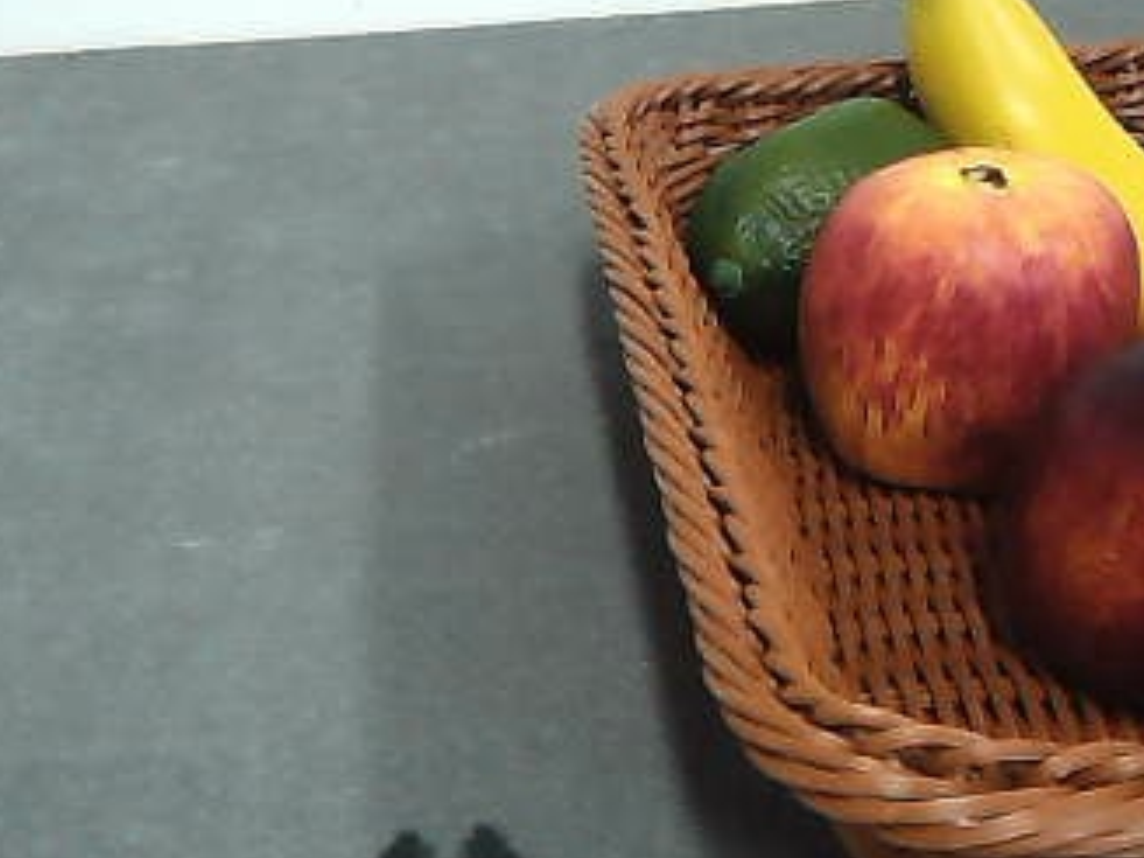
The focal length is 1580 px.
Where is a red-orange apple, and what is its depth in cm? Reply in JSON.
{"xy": [970, 274], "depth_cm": 31.6}
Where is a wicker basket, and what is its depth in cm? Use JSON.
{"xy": [1033, 824], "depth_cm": 20.5}
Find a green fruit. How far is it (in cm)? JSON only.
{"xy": [767, 197], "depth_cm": 38.6}
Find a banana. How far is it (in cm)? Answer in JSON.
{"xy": [995, 75], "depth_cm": 39.4}
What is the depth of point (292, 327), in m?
0.464
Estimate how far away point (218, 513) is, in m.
0.382
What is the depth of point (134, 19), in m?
0.693
